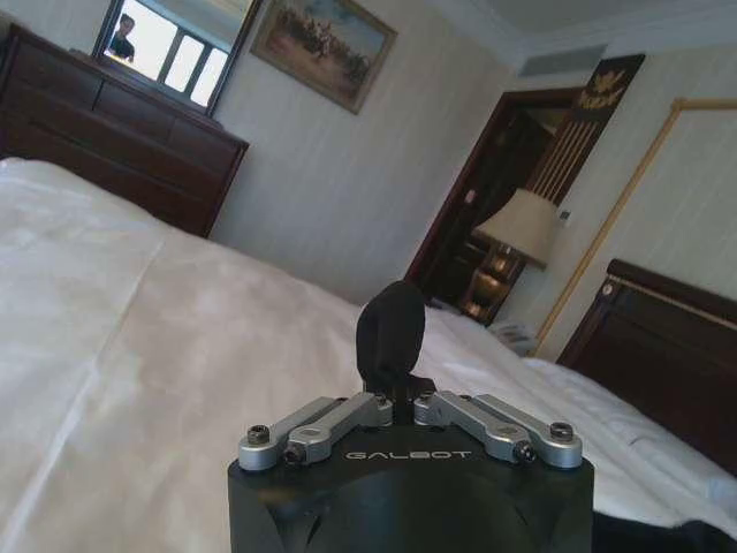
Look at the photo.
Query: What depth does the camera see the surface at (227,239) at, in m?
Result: 3.188 m
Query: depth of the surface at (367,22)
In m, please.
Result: 3.012 m
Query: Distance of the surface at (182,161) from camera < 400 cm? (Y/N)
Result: Y
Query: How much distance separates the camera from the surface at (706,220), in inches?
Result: 72.3 in
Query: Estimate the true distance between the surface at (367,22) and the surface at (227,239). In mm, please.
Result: 1749 mm
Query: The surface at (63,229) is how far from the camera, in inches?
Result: 31.0 in
